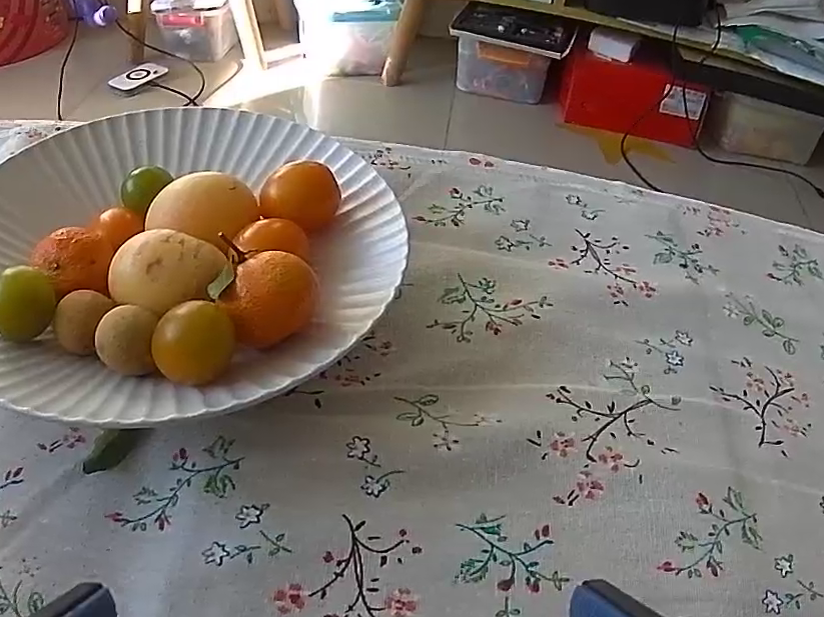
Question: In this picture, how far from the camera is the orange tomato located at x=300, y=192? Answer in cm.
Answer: 31cm

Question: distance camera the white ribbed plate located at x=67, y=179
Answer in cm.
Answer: 34cm

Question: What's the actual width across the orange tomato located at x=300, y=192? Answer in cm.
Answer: 3cm

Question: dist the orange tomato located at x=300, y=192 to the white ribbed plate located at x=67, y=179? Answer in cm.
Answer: 13cm

